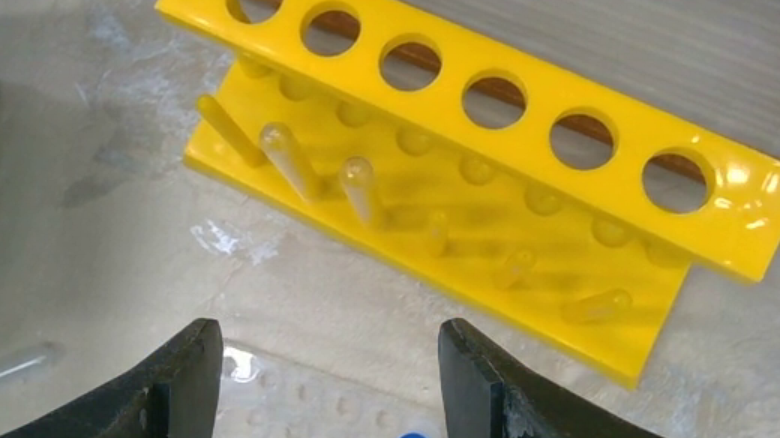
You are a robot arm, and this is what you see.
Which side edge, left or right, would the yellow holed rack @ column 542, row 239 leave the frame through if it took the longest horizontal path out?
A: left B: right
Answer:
A
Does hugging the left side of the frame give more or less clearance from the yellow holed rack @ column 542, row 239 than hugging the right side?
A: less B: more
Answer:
B
